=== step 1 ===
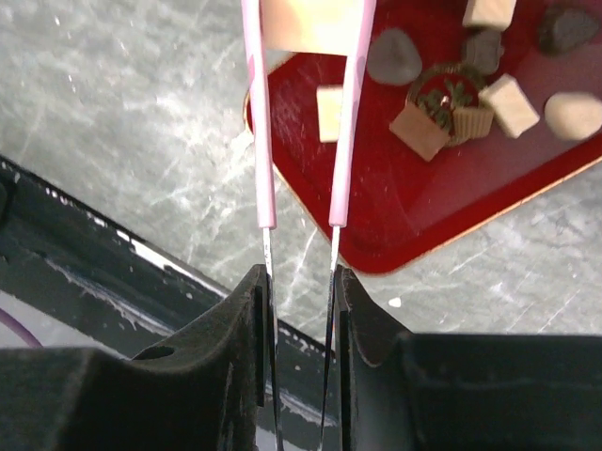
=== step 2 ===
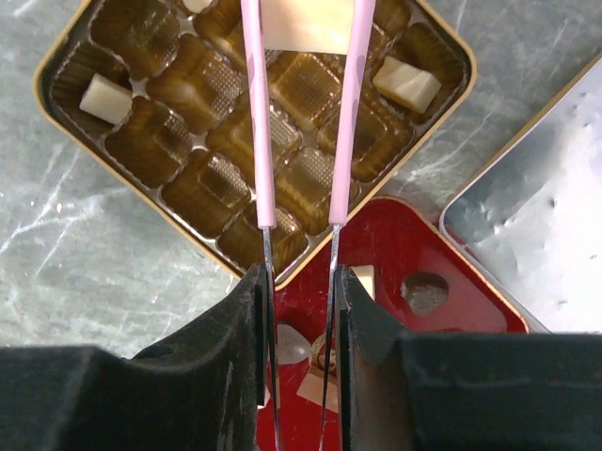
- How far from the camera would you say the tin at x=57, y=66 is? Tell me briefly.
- About 23.1 centimetres from the camera.
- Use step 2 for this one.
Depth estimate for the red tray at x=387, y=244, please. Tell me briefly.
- About 29.1 centimetres from the camera.
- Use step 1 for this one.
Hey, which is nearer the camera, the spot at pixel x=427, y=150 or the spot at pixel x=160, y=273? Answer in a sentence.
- It looks like the spot at pixel x=427, y=150 is nearer.
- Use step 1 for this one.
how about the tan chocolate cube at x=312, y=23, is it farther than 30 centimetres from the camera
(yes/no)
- No.
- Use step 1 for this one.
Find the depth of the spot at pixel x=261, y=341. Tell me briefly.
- 11.5 centimetres.
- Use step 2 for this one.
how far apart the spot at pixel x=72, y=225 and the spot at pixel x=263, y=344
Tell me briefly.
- roughly 24.9 centimetres
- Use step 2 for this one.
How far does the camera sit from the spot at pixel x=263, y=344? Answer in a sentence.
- The camera is 12.0 centimetres from the spot at pixel x=263, y=344.
